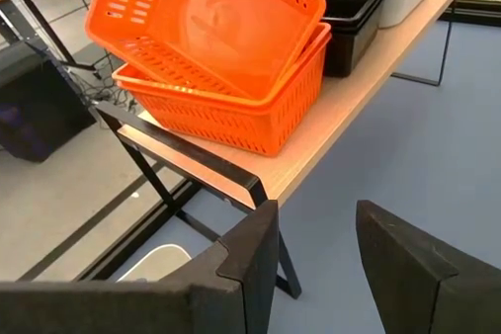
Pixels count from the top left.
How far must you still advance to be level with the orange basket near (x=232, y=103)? 11.5 centimetres
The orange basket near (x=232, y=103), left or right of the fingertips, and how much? Left: 4.7 centimetres
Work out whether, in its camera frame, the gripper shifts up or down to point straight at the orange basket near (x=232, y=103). Up
